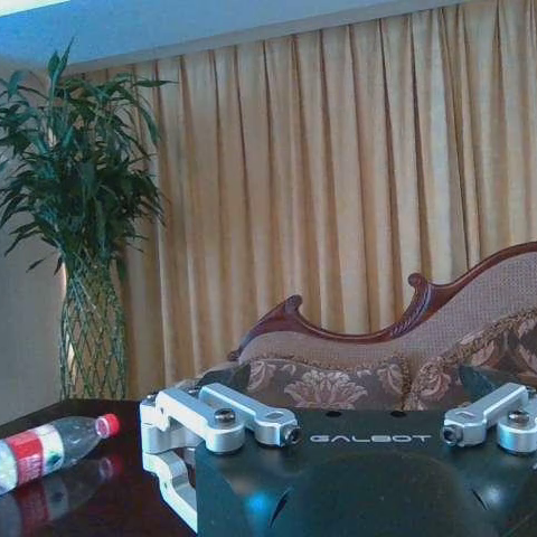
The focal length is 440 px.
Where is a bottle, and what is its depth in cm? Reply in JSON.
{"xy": [38, 450], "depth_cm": 56.1}
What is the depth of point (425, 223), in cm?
237.1
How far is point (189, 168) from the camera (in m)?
2.717
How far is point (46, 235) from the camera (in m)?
2.102
